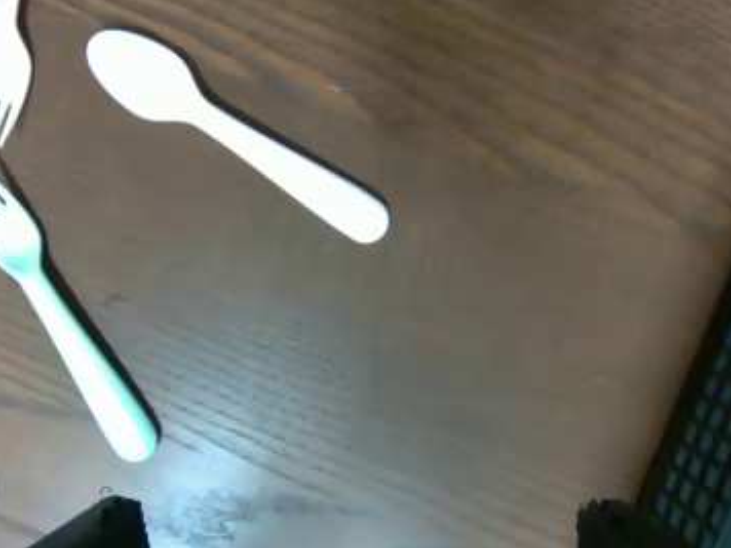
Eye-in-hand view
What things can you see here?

A white spoon, a pale green fork, part of another white utensil and a dark object with a grid-like surface are on a brown wooden surface.

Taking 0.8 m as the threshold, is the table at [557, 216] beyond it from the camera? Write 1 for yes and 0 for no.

0

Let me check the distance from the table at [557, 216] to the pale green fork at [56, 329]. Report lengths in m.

0.249 m

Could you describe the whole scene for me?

The camera looks down on a brown wood-grain surface with a few pieces of light-coloured cutlery toward the left. A dark object with a grid-like texture pokes in at the right, and dark gripper tips show along the bottom edge. Light reflects off the wood near the lower left.

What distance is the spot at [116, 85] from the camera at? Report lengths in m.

0.316 m

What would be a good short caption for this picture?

Pale cutlery on a wooden surface

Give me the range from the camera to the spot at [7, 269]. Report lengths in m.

0.315 m

